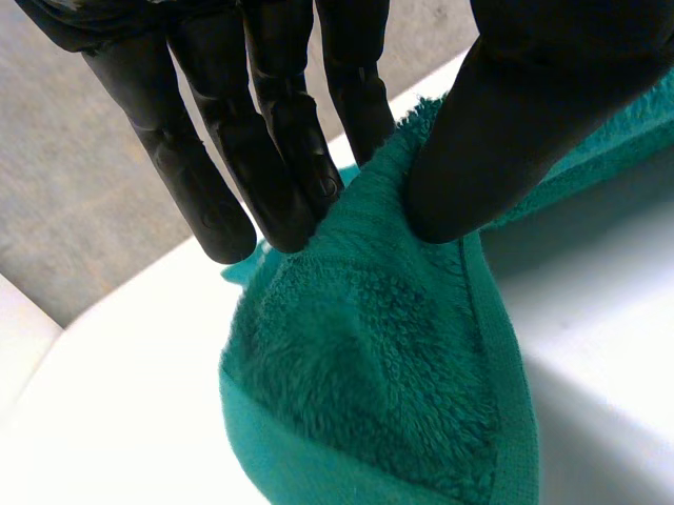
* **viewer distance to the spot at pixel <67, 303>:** 24.8 inches
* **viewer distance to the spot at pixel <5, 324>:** 20.5 inches
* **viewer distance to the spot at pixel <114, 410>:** 11.8 inches
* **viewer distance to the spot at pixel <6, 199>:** 22.3 inches
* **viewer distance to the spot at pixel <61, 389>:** 15.9 inches
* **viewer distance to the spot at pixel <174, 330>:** 14.2 inches
